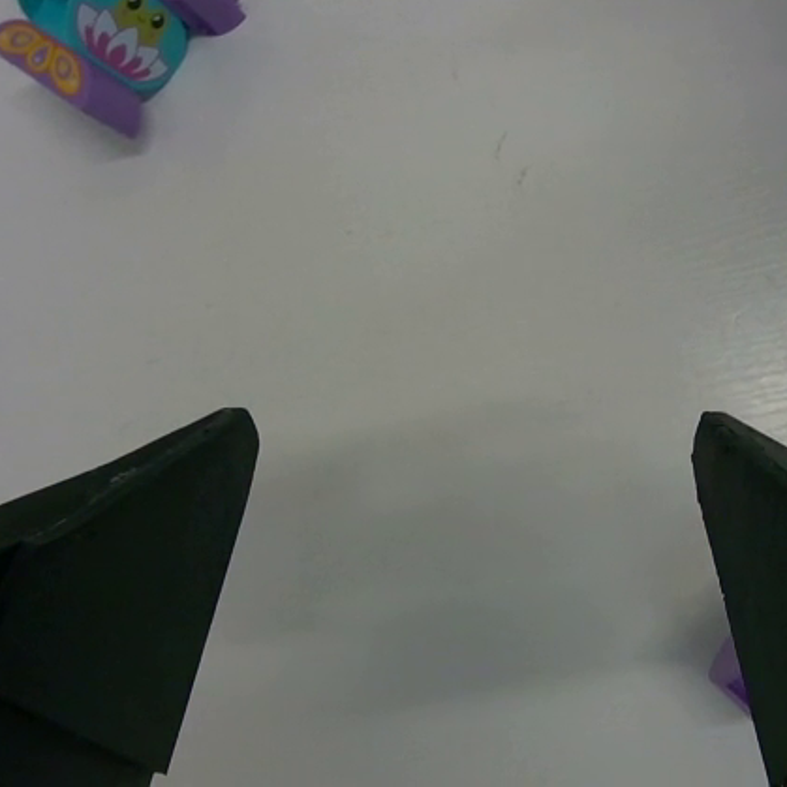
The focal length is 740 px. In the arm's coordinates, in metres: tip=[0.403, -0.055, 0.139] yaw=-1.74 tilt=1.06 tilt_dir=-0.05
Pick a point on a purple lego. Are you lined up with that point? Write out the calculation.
Purple lego: at (725, 684)
Where the gripper would land, going straight down: (558, 447)
Error right in the picture ≈ 0.055 m
Error up in the picture ≈ -0.075 m
Picture right, in the arm's axes = (cos(yaw), sin(yaw)) = (cos(-1.74), sin(-1.74)) = (-0.168, -0.986)
Picture up, in the arm's axes = (-sin(yaw), cos(yaw)) = (0.986, -0.168)
Move = error right · picture right + error up · picture up = 0.055 · (-0.168, -0.986) + (-0.075) · (0.986, -0.168) = (-0.083, -0.042) m
New position = tip + move = (0.403, -0.055) + (-0.083, -0.042) = (0.320, -0.097) m
Distance to move = √((-0.083)² + (-0.042)²) = 0.093 m
Lined up (within 0.02 m)? 0.093 ≥ 0.02, so no
